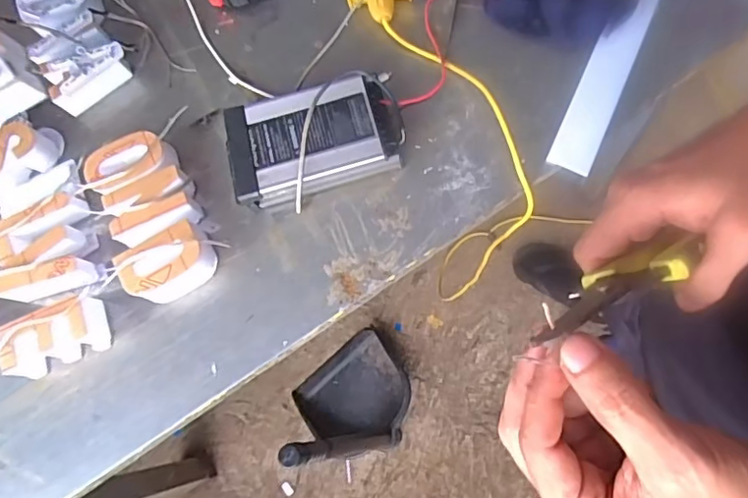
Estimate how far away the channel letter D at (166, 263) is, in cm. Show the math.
Opposite edges: (122, 289), (212, 242)
Physical size ≈ 10.6 cm
Size in pixels = √((212 - 122)² + (289 - 242)²) = 102 px
Focal length ≈ 570 px
Depth = focal length · physical size / size in pixels = 570 · 10.6 / 102 = 59.2 cm
